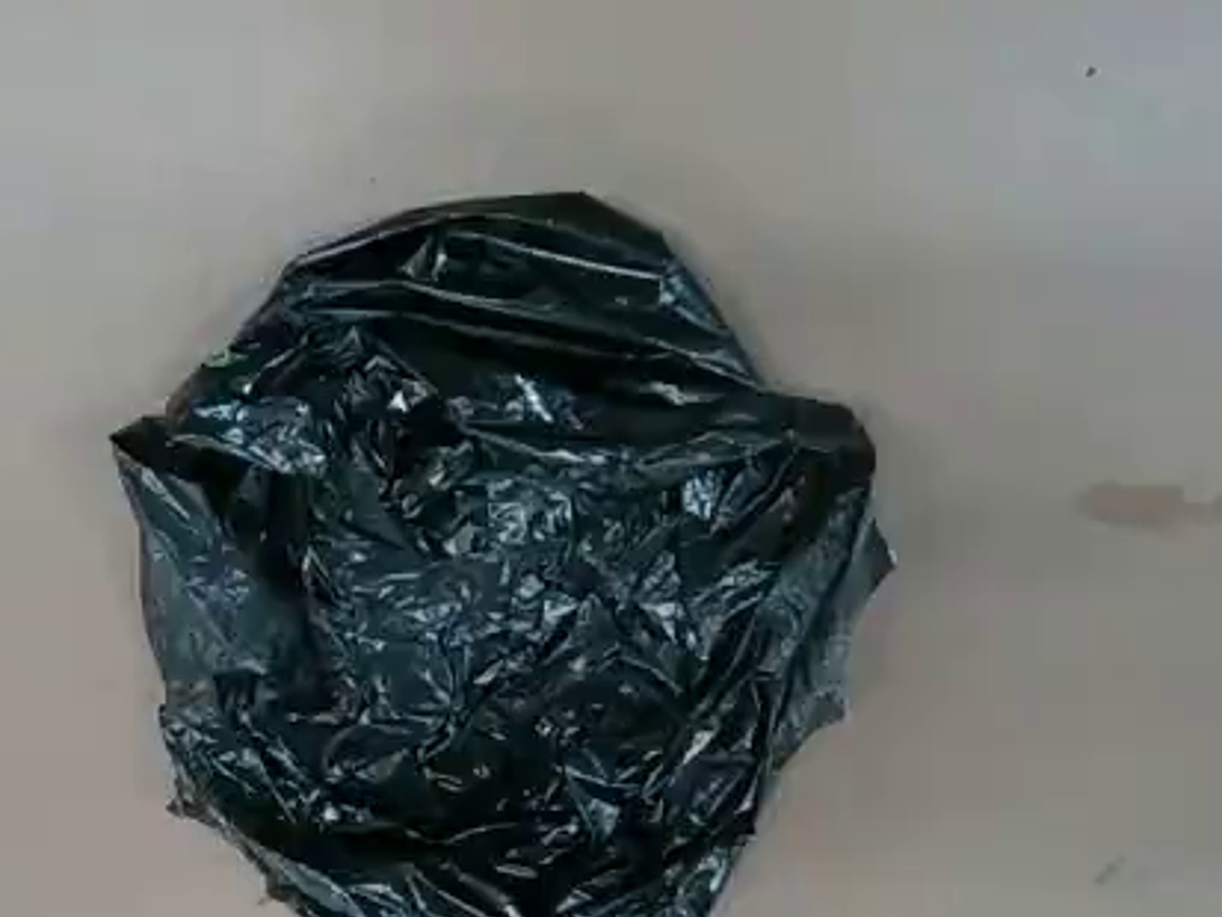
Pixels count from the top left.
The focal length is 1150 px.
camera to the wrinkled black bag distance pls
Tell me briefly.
The wrinkled black bag is at a depth of 54.4 centimeters.
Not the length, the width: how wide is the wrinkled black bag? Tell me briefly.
The real-world width of the wrinkled black bag is close to 32.2 centimeters.
